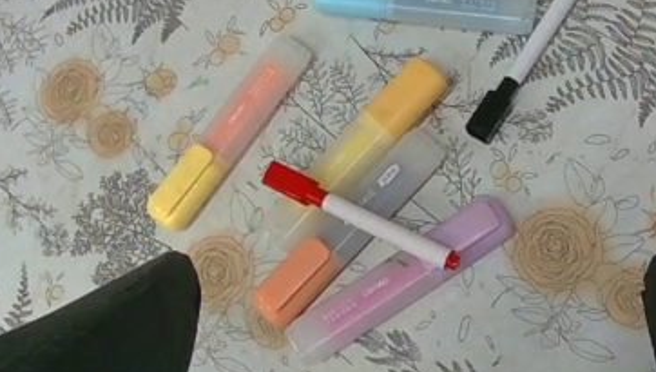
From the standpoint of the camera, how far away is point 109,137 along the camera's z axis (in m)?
0.45

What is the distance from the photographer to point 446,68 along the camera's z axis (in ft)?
1.32

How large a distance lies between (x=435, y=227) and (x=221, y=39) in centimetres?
16.9

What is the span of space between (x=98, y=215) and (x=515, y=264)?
226 millimetres

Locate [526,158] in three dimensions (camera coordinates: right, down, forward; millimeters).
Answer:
(98, -13, 377)

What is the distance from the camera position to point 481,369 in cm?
35.7

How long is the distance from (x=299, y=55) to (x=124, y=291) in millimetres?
308

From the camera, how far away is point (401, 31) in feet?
1.37

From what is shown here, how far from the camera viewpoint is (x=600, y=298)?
0.35 m

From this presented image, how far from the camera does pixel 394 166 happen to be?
38.3 cm

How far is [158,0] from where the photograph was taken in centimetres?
47.1

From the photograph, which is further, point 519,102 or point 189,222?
point 189,222

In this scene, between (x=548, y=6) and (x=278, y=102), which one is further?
(x=278, y=102)

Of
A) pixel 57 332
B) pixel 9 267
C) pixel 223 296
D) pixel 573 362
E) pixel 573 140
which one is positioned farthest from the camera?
pixel 9 267

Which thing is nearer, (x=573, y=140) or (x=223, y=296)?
(x=573, y=140)

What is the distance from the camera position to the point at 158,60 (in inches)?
18.05

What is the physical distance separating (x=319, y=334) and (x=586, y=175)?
0.484 feet

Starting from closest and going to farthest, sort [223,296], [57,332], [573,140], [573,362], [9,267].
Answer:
[57,332] → [573,362] → [573,140] → [223,296] → [9,267]

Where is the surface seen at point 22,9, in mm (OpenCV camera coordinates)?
(-184, -107, 499)

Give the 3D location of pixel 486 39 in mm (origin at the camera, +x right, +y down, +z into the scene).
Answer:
(83, -76, 401)

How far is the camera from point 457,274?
0.37 meters

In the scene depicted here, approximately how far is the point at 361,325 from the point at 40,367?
0.923 ft
